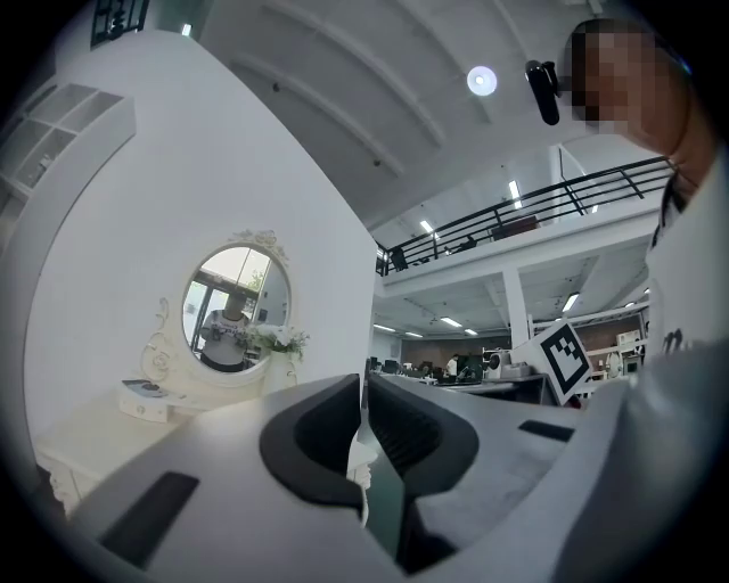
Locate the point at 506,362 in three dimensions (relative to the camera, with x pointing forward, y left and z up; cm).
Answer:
(15.1, -15.5, -7.6)

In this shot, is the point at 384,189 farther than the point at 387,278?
Yes

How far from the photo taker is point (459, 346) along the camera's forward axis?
5939 millimetres

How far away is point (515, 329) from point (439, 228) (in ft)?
8.497

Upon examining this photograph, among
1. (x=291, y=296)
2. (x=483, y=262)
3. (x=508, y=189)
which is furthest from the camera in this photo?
(x=508, y=189)

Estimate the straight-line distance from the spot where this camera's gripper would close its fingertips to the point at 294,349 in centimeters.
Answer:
64.7

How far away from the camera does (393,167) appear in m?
4.485

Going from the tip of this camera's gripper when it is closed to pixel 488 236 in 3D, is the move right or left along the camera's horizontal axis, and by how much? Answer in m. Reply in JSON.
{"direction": "right", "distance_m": 2.289}

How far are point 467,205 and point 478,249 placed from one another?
4190 millimetres

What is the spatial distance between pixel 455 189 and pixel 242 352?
661.8 centimetres

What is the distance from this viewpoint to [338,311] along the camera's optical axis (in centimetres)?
102.7

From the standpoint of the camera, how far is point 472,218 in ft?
9.884

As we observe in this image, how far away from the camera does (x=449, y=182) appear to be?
12.791 feet

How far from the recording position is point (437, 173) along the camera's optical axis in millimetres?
4072

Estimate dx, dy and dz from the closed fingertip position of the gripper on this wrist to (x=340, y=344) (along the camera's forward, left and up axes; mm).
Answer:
(880, 156, -251)

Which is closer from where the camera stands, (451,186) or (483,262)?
(483,262)

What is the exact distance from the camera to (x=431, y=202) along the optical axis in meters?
5.445

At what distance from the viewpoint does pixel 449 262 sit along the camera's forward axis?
9.045 feet

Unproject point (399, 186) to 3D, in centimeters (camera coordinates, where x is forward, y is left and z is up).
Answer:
(485.7, -107.2, 336.0)

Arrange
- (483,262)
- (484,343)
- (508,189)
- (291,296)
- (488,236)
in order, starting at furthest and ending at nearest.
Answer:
(484,343) → (508,189) → (488,236) → (483,262) → (291,296)

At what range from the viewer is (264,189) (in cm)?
79.8

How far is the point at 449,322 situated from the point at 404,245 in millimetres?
2552

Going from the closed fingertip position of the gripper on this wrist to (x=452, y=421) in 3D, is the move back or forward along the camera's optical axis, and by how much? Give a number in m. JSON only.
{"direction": "back", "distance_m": 0.054}

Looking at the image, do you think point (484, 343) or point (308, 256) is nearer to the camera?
point (308, 256)

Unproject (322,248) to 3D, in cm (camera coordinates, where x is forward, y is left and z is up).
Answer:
(101.5, 25.6, 27.0)

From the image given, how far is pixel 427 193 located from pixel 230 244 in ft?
16.583

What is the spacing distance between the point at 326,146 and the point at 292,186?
484.1cm
